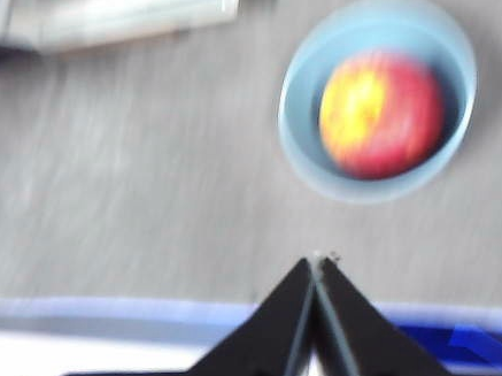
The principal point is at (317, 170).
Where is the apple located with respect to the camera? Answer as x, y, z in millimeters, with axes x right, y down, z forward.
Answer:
(36, -28, 292)
